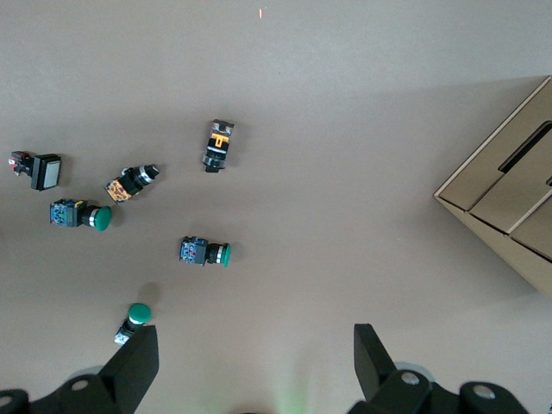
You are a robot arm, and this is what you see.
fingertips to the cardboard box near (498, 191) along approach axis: 11.0 in
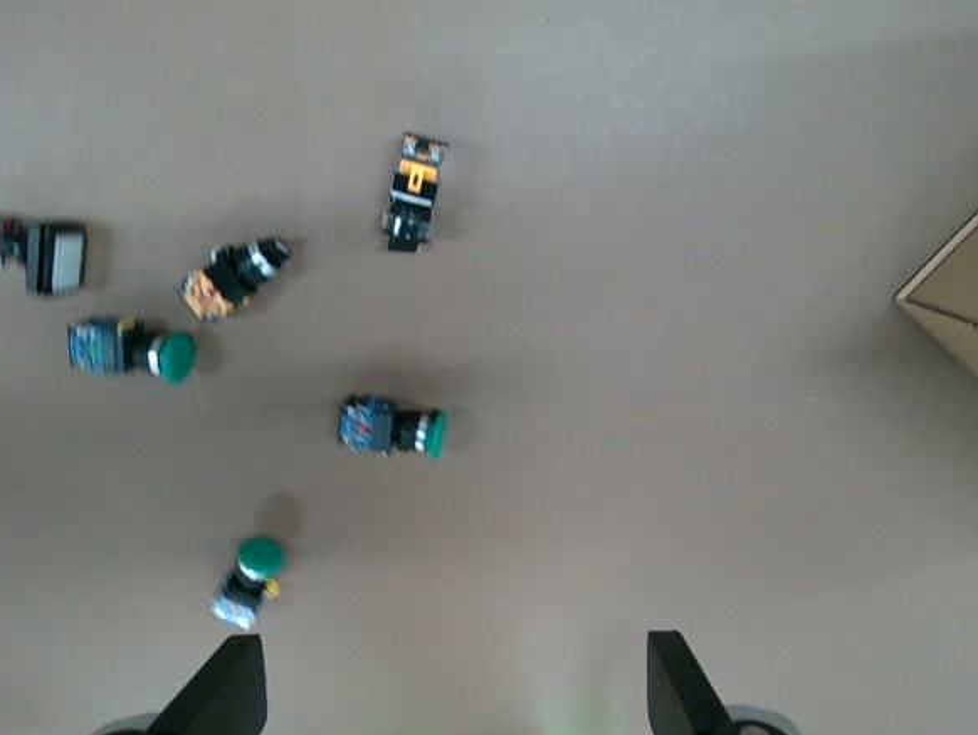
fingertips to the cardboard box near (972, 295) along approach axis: 10.3 in
